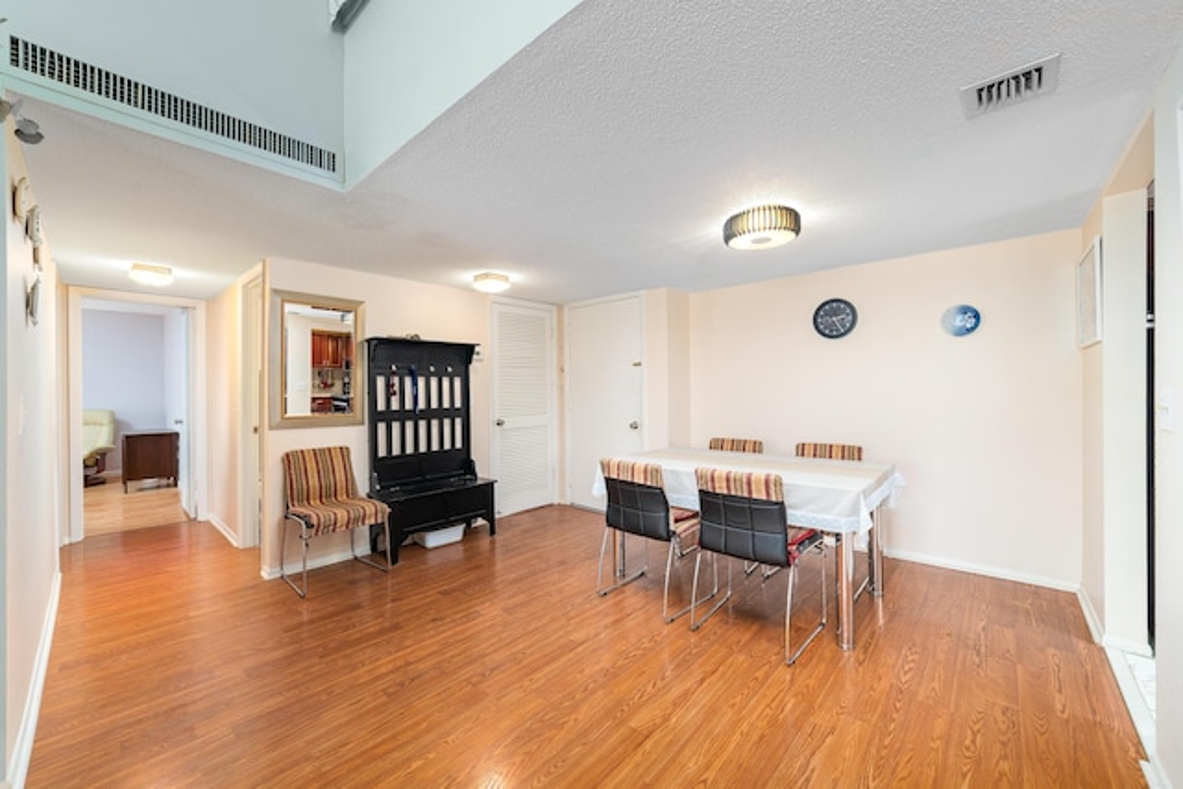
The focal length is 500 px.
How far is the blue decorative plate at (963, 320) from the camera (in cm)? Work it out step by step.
Opposite edges: (940, 320), (981, 320)
Actual size ≈ 28.3 cm
Size in pixels = 981 − 940 = 41 px
Depth = focal length × actual size ÷ size in pixels = 500 × 28.3 ÷ 41 = 345.1 cm
